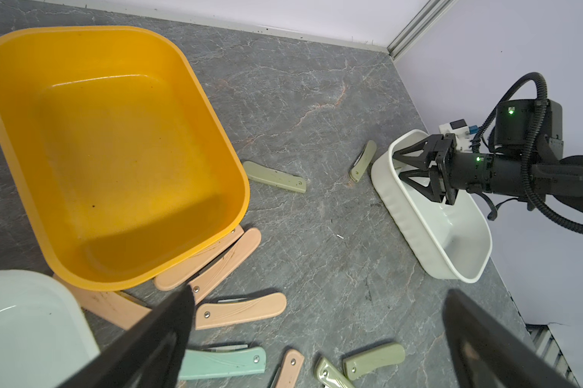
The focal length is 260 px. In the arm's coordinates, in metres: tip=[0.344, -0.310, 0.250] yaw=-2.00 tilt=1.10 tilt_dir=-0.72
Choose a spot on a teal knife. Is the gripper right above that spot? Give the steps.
Teal knife: pixel (227, 360)
Going straight down, the gripper lands at: (201, 320)
Gap right in the picture ≈ 0.031 m
Gap up in the picture ≈ -0.033 m
Picture right, in the arm's axes = (cos(yaw), sin(yaw)) = (cos(-2.00), sin(-2.00)) = (-0.416, -0.909)
Picture up, in the arm's axes = (-sin(yaw), cos(yaw)) = (0.909, -0.416)
Move = gap right × picture right + gap up × picture up = 0.031 × (-0.416, -0.909) + (-0.033) × (0.909, -0.416) = (-0.043, -0.014) m
Goal = tip + move = (0.344, -0.310) + (-0.043, -0.014) = (0.301, -0.324) m
Length of the move = √((-0.043)² + (-0.014)²) = 0.045 m
Lined up (within 0.02 m)? 0.045 ≥ 0.02, so no
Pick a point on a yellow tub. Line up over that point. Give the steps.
Yellow tub: pixel (125, 166)
Going straight down, the gripper lands at: (201, 320)
Gap right in the picture ≈ -0.112 m
Gap up in the picture ≈ 0.138 m
Picture right, in the arm's axes = (cos(yaw), sin(yaw)) = (cos(-2.00), sin(-2.00)) = (-0.416, -0.909)
Picture up, in the arm's axes = (-sin(yaw), cos(yaw)) = (0.909, -0.416)
Move = gap right × picture right + gap up × picture up = -0.112 × (-0.416, -0.909) + 0.138 × (0.909, -0.416) = (0.172, 0.044) m
Goal = tip + move = (0.344, -0.310) + (0.172, 0.044) = (0.516, -0.266) m
Length of the move = √(0.172² + 0.044²) = 0.178 m
Already lined up (within 0.02 m)? 0.178 ≥ 0.02, so no
